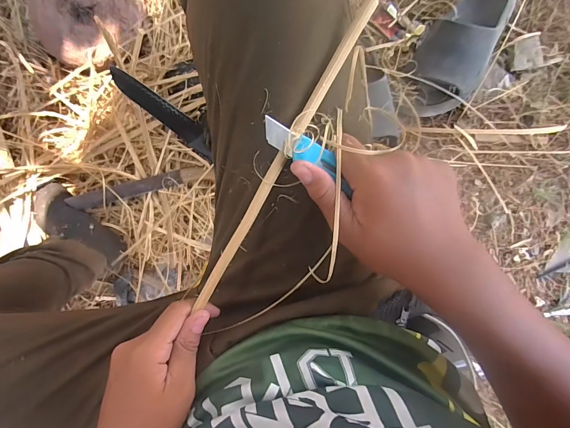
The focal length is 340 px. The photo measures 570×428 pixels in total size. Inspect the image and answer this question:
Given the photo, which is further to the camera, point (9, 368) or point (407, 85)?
point (407, 85)

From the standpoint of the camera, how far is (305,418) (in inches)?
8.07

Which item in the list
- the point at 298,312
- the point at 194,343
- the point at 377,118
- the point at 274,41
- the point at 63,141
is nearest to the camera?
the point at 274,41

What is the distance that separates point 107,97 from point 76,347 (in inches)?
20.52

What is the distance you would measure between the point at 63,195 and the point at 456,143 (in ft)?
2.550

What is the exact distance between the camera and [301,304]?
0.303m

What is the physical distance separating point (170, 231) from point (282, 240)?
1.360ft

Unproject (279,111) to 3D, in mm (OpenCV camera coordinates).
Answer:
(-6, -78, 262)

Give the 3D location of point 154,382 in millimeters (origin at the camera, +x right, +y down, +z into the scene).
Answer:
(-100, 128, 241)

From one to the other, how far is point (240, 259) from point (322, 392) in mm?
147

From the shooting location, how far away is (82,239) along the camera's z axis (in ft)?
1.971

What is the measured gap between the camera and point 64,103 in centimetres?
64.5

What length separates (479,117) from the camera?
0.658 metres

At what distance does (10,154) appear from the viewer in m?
0.686

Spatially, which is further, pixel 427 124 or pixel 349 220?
pixel 427 124

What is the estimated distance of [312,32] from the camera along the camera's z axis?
0.810 ft

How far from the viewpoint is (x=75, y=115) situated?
2.194 ft

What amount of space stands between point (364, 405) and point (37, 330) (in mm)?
324

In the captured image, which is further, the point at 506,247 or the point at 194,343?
the point at 506,247

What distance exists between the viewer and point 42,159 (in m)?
0.670

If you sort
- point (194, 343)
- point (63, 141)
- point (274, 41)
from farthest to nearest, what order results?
point (63, 141)
point (194, 343)
point (274, 41)

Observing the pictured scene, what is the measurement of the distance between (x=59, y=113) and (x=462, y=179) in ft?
2.589

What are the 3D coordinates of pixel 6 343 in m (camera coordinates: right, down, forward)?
(-0.276, 0.128, 0.302)
